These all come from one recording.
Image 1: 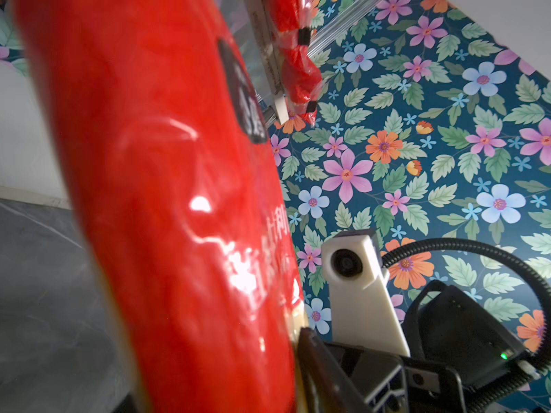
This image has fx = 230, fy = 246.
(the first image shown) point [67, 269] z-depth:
10.2 inches
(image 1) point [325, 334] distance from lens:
25.5 inches
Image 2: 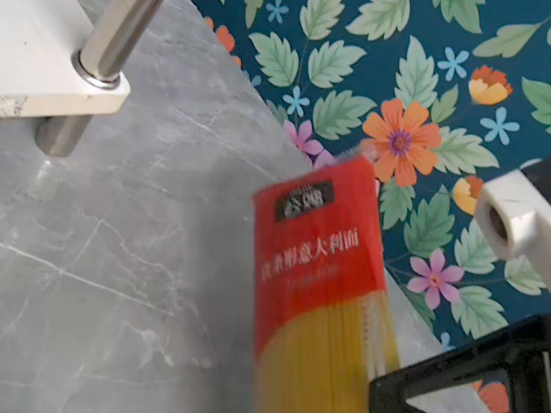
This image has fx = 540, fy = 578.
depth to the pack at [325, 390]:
9.5 inches
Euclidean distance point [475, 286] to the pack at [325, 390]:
15.4 inches
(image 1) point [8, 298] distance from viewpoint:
7.6 inches
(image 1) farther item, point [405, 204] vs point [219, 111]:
point [405, 204]
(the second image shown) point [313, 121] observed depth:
25.5 inches
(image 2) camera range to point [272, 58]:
26.0 inches
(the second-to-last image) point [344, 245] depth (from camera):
6.9 inches
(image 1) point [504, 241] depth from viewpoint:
23.9 inches
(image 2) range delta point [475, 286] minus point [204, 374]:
10.0 inches
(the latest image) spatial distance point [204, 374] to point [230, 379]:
0.8 inches
